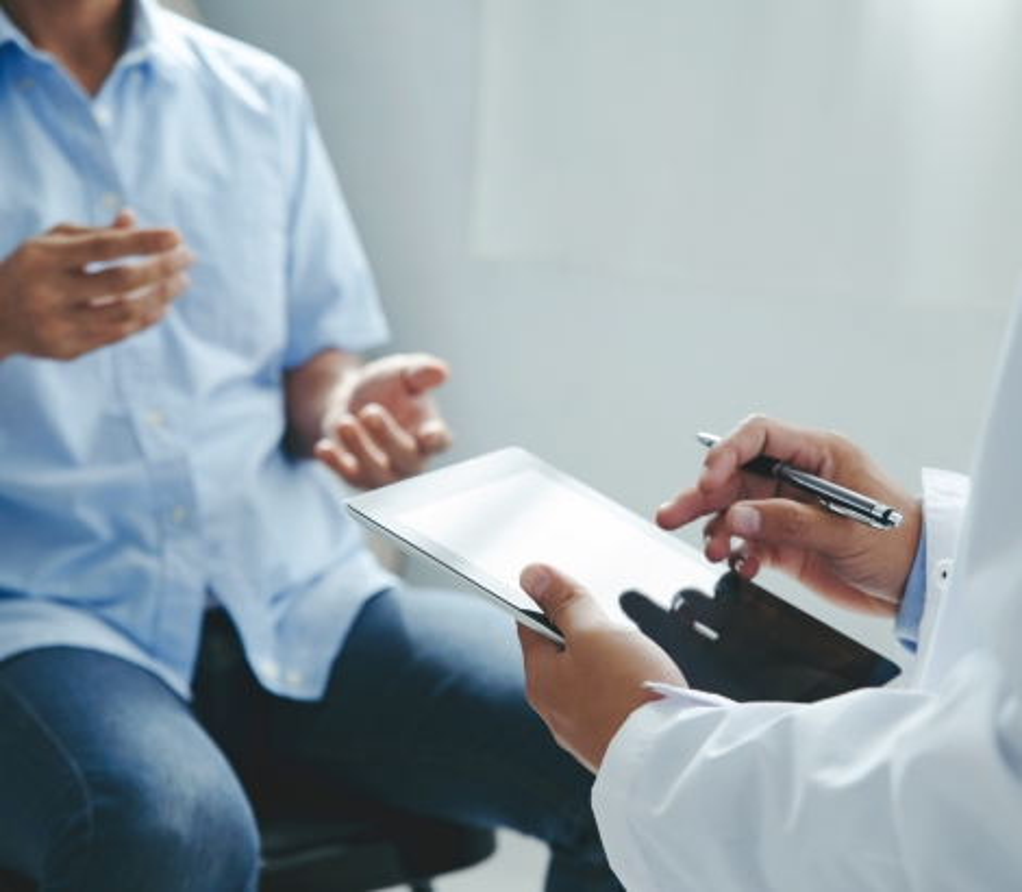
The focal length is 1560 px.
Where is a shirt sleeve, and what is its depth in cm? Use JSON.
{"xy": [325, 257], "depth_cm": 135.7}
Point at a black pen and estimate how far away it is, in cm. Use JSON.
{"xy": [820, 490], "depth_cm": 95.5}
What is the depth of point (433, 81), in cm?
157.4
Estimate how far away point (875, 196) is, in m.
1.360
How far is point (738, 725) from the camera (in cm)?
75.9
